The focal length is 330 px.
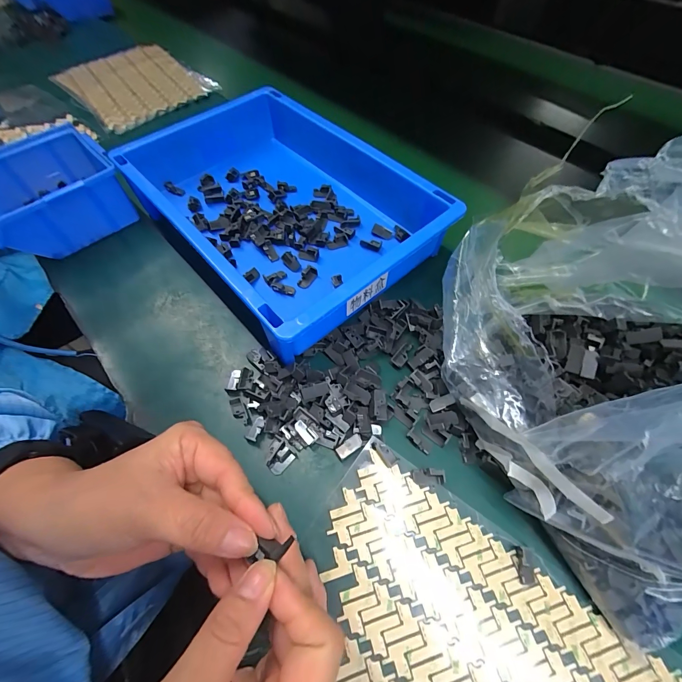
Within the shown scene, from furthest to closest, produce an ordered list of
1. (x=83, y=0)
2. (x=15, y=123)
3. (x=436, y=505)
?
(x=83, y=0), (x=15, y=123), (x=436, y=505)

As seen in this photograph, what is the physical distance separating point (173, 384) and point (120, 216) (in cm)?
22.5

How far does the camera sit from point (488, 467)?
250 mm

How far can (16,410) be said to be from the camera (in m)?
0.229

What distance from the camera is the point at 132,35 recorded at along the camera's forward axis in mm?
641

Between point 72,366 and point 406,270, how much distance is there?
0.526 m

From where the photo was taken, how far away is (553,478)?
188mm

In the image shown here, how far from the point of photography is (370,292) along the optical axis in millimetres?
302

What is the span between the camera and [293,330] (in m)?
0.236

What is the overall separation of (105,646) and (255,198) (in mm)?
408

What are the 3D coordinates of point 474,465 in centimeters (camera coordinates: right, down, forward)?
(10.1, 9.5, 25.3)

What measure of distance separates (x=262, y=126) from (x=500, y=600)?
523 mm

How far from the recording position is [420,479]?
0.802 feet

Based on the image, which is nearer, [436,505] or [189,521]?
[189,521]

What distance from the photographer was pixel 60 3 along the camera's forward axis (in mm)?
664

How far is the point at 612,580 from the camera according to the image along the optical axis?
196mm

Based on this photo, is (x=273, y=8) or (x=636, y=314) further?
(x=273, y=8)

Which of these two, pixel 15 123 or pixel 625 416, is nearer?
pixel 625 416

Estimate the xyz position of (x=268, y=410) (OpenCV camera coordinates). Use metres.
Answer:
(-0.057, 0.055, 0.261)

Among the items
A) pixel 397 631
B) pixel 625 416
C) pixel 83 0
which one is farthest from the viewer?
pixel 83 0

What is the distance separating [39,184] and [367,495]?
0.497 meters

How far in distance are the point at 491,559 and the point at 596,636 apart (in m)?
0.068

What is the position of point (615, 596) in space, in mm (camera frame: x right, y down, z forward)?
(163, 151, 198)
